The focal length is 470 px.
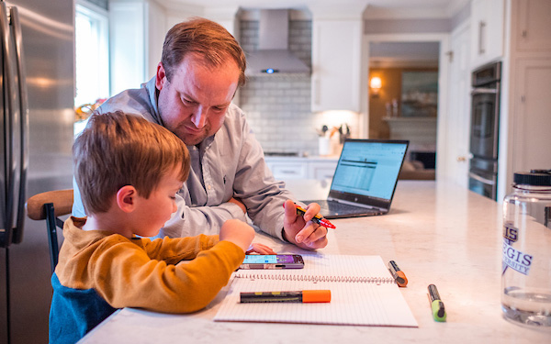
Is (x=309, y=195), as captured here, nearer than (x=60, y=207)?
No

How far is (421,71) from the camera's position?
1144 cm

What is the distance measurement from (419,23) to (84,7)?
372 cm

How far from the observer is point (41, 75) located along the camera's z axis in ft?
6.98

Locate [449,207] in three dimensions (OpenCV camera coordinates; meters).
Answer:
(0.70, 0.14, 1.90)

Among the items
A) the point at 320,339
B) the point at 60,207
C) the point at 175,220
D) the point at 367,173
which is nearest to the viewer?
the point at 320,339

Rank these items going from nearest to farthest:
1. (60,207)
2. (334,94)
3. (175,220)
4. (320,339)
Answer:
1. (320,339)
2. (175,220)
3. (60,207)
4. (334,94)

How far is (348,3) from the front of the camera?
521cm

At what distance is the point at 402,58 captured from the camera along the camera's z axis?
1051 centimetres

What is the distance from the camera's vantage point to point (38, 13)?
6.83 ft

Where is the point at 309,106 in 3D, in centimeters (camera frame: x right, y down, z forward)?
(41, -81, 581)

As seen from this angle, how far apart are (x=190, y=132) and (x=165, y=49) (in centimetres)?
23

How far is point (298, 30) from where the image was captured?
5.69 metres

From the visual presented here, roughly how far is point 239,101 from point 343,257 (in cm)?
489

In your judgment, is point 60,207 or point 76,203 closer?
point 76,203

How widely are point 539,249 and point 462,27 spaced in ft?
16.0

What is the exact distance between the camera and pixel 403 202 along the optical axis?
205 cm

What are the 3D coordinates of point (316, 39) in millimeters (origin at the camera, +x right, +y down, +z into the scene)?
(472, -1528, 5430)

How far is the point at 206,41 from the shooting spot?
1227 mm

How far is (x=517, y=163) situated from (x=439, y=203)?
209 cm

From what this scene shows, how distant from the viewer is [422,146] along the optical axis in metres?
11.0

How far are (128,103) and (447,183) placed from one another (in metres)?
2.02

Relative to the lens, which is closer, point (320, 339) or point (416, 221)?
point (320, 339)
